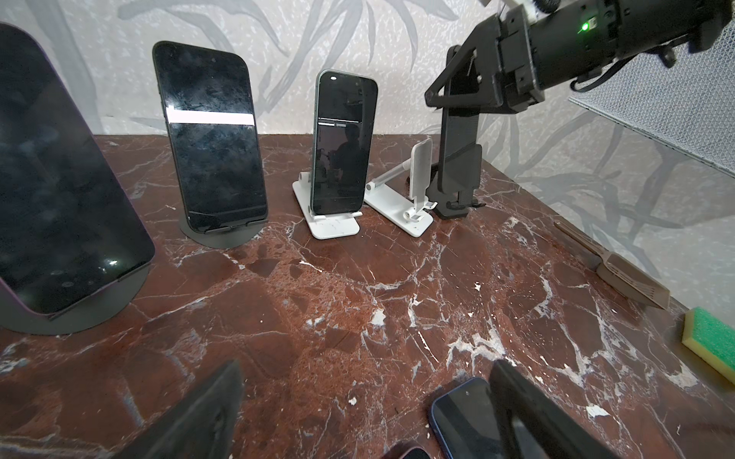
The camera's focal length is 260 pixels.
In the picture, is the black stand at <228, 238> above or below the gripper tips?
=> Above
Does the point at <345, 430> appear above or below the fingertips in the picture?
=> Below
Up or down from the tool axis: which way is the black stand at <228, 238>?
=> Down
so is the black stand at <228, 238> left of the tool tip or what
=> Yes
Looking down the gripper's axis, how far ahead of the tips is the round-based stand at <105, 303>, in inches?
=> Around 3.7 inches
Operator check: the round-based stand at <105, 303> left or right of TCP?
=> Left
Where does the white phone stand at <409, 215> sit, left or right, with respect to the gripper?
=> Right
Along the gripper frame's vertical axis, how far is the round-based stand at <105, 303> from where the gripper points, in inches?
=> Down by 2.1 inches
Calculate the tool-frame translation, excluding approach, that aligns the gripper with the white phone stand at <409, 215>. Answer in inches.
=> Right by 2.5 inches, down by 2.7 inches
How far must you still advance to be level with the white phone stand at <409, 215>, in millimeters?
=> Around 283 millimeters
